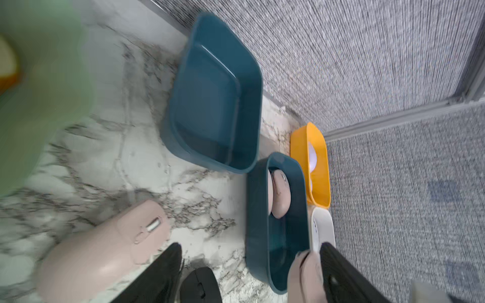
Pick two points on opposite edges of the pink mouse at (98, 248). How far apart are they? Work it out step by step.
True span ≈ 5.3 cm
Opposite edges: (89, 231), (117, 280)
Span in the image = √((117 − 89)² + (280 − 231)²) = 56 px
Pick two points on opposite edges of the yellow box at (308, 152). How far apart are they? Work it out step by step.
True span ≈ 20.8 cm
Opposite edges: (306, 125), (313, 204)
Span in the image = √((313 − 306)² + (204 − 125)²) = 79 px
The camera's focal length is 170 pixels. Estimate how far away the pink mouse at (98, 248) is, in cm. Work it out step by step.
Distance = focal length × true span / span in the image = 170 × 5.3 / 56 = 16.1 cm
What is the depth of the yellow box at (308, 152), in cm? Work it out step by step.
Distance = focal length × true span / span in the image = 170 × 20.8 / 79 = 44.8 cm
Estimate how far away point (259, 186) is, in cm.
31.8
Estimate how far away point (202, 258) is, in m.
0.261
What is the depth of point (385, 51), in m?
0.408
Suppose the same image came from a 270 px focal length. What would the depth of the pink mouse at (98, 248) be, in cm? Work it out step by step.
Distance = focal length × true span / span in the image = 270 × 5.3 / 56 = 25.6 cm
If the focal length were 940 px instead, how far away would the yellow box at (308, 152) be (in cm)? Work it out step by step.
Distance = focal length × true span / span in the image = 940 × 20.8 / 79 = 247.5 cm
